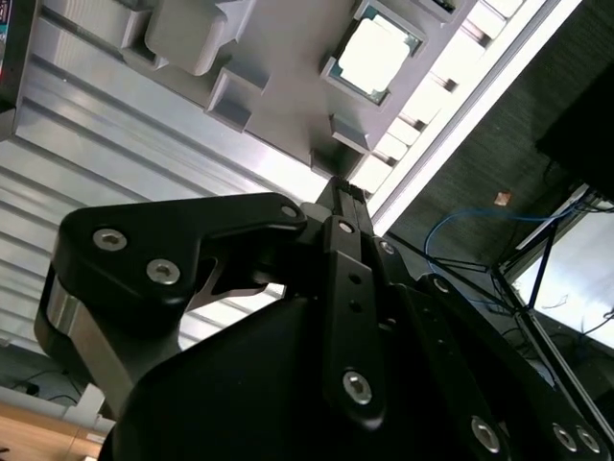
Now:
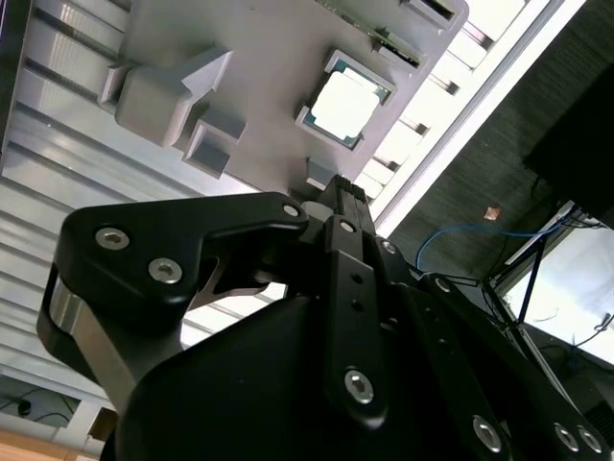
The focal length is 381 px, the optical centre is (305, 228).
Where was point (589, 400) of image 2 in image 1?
[597, 387]
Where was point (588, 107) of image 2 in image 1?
[604, 88]
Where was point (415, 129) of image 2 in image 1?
[444, 85]
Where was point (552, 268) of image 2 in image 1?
[562, 254]
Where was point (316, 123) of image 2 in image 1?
[342, 76]
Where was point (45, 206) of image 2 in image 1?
[60, 168]
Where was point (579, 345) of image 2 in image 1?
[588, 333]
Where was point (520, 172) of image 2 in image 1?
[532, 156]
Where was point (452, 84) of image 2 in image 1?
[484, 35]
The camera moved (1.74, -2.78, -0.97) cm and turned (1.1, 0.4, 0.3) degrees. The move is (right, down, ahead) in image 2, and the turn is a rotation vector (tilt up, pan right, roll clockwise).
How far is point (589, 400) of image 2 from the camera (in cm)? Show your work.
In image 1: (597, 387)
Lens distortion: small
Corrected for the turn = (597, 387) rotated by (-1.1, -0.4, -0.3) degrees = (596, 393)
Disparity in x = 596 - 589 = 7 px, too small to triangulate
Depth by eye ≈ 158.1 cm
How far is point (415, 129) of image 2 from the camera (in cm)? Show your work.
In image 1: (444, 85)
Lens distortion: small
Corrected for the turn = (444, 85) rotated by (-1.1, -0.4, -0.3) degrees = (439, 93)
Disparity in y = 93 - 129 = -36 px
Pixels from centre = 93 - 228 = -135 px
Depth = (focal length · move down - pixels from centre · move ahead) / disparity = (381 · (-2.78) - (-135) · (-0.97)) / (-36) = (-1059.18 - 130.95) / (-36) = -1190.13 / (-36) = 33.1 cm
